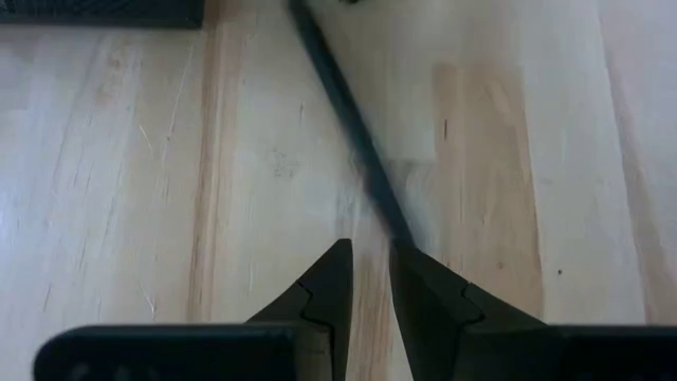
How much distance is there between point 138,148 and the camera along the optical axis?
0.469 ft

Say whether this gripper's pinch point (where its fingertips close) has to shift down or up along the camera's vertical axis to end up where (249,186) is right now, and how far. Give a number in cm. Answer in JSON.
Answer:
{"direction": "up", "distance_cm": 2.2}

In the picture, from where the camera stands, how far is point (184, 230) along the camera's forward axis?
137 mm

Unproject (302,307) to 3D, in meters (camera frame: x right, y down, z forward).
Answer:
(-0.007, 0.021, 0.064)

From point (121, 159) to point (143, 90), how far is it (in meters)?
0.03

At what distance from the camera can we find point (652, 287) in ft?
0.47

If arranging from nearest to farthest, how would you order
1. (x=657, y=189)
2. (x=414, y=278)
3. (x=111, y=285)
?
(x=414, y=278) → (x=111, y=285) → (x=657, y=189)

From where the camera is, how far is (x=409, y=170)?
14.8cm

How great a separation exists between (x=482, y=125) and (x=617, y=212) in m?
0.07

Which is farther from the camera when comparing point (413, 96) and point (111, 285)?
point (413, 96)

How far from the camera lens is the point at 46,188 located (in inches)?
5.40

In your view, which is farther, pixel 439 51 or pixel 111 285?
pixel 439 51

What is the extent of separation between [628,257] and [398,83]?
0.13 metres

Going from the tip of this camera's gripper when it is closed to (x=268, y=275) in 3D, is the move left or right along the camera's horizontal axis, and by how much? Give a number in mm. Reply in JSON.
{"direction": "left", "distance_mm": 39}

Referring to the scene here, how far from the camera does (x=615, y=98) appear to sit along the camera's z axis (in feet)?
0.53

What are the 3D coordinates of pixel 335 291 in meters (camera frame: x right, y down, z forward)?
(-0.001, 0.020, 0.071)

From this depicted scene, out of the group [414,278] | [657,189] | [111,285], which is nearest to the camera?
[414,278]

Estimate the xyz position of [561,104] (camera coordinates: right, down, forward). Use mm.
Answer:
(103, -42, 159)

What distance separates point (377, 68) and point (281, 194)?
0.238 feet

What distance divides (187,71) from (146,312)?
0.10 m

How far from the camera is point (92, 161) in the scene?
14.1 cm

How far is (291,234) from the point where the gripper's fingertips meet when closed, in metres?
0.04

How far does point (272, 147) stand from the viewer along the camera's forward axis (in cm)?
14.7

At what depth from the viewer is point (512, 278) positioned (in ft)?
0.46

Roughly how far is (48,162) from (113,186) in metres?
0.03

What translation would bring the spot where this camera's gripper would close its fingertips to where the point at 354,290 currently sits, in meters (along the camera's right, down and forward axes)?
(-0.005, 0.019, 0.027)

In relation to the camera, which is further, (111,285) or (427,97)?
(427,97)
